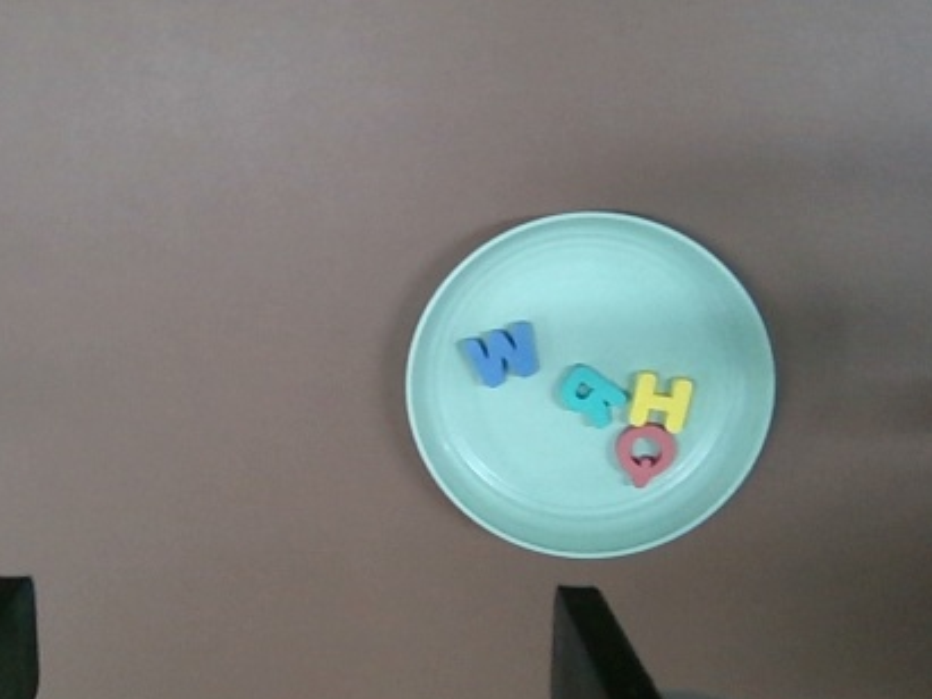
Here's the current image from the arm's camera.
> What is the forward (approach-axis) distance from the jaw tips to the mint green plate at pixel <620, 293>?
Approximately 33.7cm.
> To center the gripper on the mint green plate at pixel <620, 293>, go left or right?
Right for the mint green plate at pixel <620, 293>.
